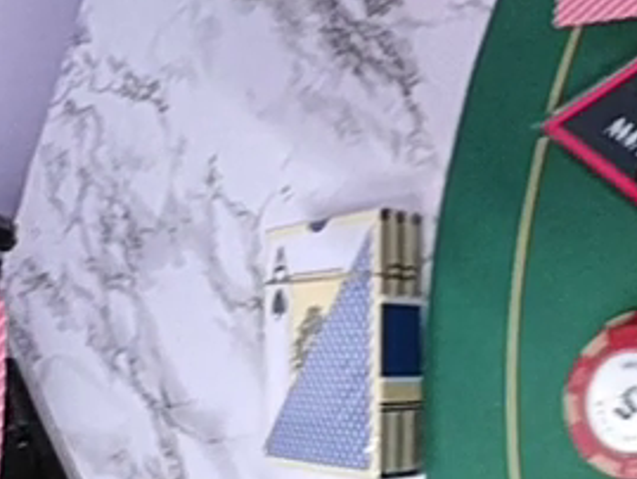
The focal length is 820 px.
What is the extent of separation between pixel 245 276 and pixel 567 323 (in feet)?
0.549

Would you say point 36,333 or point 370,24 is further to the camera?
point 36,333

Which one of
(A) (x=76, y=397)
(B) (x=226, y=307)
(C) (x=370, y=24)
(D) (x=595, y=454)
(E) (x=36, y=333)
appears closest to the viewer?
(D) (x=595, y=454)

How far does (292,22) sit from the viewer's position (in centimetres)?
35.6

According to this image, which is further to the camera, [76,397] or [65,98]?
[65,98]

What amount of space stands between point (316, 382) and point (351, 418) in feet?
0.072

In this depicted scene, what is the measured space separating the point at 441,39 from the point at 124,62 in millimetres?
267

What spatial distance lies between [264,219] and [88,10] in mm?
283

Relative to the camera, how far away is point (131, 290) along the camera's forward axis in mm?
446

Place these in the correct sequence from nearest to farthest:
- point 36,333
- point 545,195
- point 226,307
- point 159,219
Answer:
1. point 545,195
2. point 226,307
3. point 159,219
4. point 36,333

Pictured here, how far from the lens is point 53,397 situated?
51.8 centimetres

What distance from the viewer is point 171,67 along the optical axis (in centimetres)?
44.0

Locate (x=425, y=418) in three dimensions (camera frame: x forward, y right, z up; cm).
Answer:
(26.8, 3.6, -6.0)

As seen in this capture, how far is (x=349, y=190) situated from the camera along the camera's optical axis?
12.33 inches

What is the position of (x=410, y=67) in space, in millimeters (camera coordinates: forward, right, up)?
(294, 34, 63)

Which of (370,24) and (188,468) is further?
(188,468)

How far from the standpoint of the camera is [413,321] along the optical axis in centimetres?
27.2

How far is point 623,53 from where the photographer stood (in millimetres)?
222

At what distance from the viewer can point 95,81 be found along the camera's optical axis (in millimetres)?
523

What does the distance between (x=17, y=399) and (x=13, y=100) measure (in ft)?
0.774

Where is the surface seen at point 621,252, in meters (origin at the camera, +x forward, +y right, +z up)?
(0.218, 0.085, -0.005)

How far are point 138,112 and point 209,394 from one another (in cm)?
18.2

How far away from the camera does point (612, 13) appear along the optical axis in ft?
0.704
